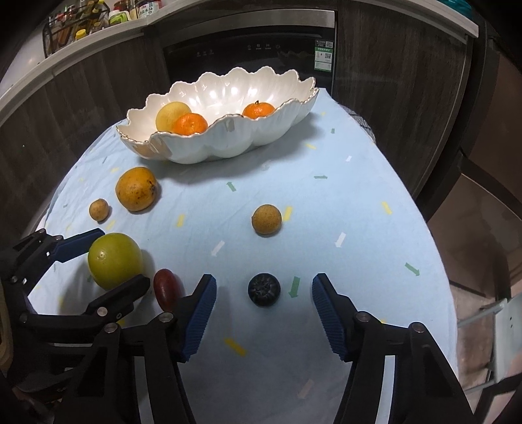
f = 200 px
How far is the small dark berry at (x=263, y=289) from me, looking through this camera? Its depth is about 12.2 cm.
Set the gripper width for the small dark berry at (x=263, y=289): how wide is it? 2.1 cm, roughly.
